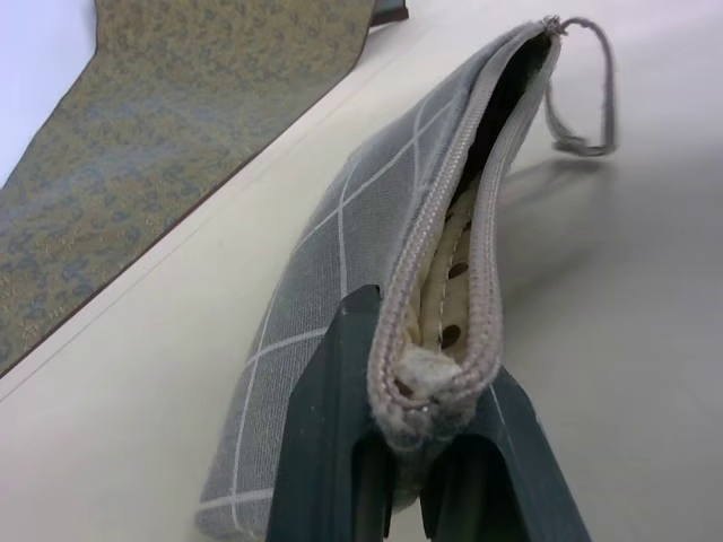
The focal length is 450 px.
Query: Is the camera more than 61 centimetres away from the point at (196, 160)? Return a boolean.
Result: false
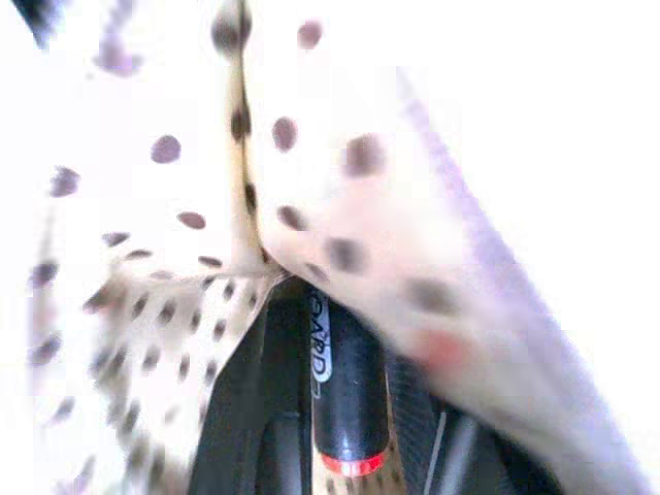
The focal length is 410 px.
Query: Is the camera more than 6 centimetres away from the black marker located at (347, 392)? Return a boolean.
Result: true
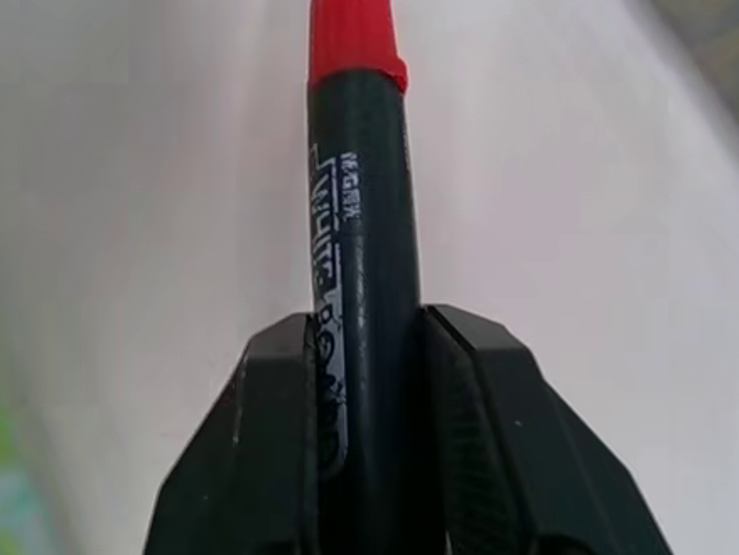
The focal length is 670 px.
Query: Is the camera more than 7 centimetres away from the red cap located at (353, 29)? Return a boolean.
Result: true
